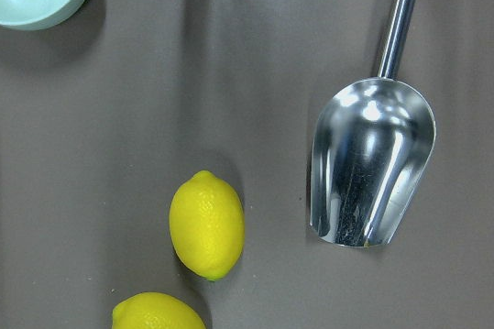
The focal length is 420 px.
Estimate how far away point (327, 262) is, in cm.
38.8
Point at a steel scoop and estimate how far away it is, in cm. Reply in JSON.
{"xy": [375, 132], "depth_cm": 35.8}
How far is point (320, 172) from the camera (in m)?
0.373
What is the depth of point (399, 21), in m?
0.345
